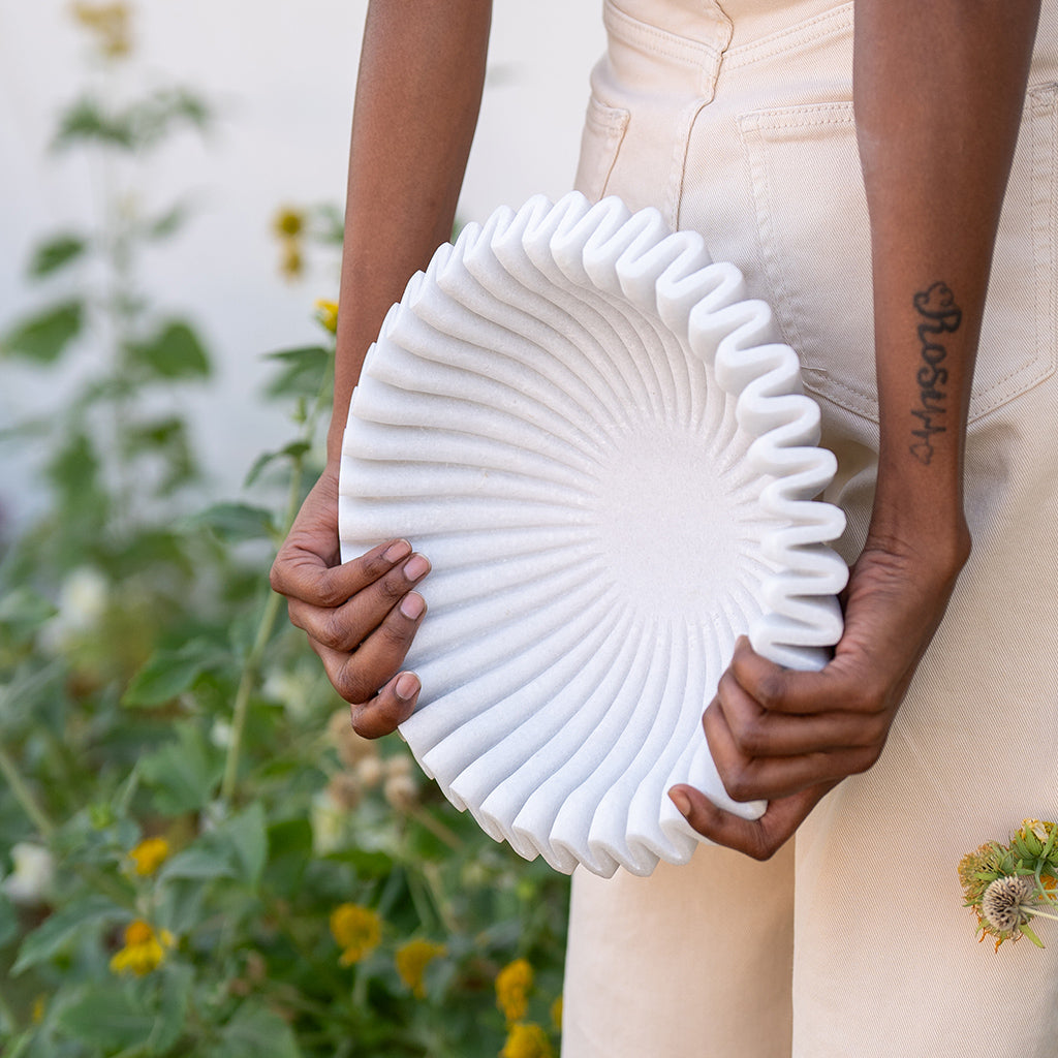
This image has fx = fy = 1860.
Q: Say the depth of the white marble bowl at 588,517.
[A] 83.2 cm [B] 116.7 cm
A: [A] 83.2 cm
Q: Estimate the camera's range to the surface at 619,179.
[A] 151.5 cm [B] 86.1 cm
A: [B] 86.1 cm
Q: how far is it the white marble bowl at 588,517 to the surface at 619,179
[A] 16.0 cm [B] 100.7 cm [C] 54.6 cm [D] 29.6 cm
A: [A] 16.0 cm
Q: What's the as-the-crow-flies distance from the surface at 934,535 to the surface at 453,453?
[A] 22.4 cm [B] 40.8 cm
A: [A] 22.4 cm
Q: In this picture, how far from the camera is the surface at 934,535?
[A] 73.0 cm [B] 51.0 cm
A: [A] 73.0 cm
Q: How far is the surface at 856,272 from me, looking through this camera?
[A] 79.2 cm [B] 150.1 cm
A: [A] 79.2 cm
